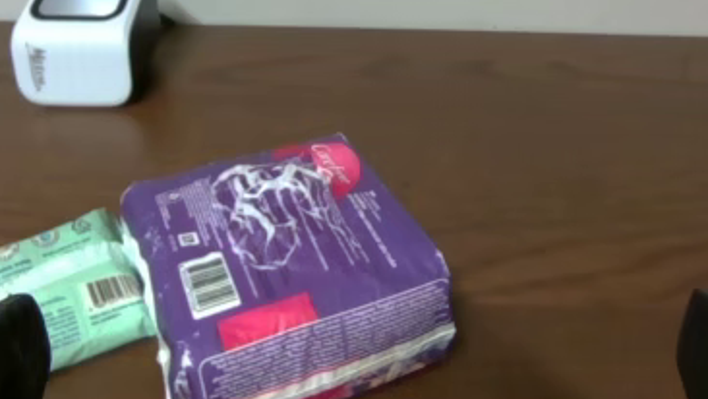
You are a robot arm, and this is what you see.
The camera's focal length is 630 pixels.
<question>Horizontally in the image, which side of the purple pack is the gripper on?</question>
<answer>Right</answer>
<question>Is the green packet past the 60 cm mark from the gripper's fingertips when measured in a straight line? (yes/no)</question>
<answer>No</answer>
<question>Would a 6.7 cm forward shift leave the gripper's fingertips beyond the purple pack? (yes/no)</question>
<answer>No</answer>
